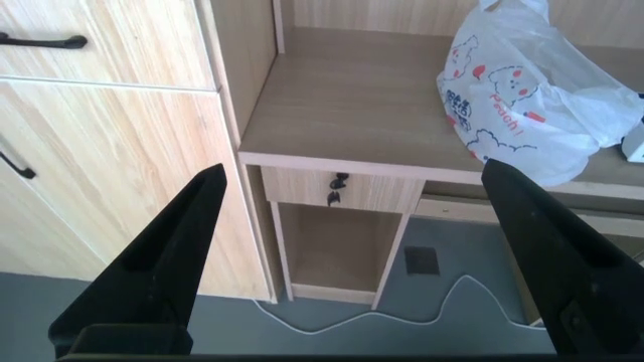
| the shopping bag @ (523,91) distance to camera | 44.2 centimeters |
| camera depth of pixel (408,327) | 102.0 centimeters |
| depth of pixel (311,324) | 102.9 centimeters |
| sensor-to-pixel (496,235) distance | 119.9 centimeters |
| true distance pixel (199,315) to the shopping bag @ (523,91) | 103.3 centimeters |
| pixel (199,315) observed depth | 104.7 centimeters |
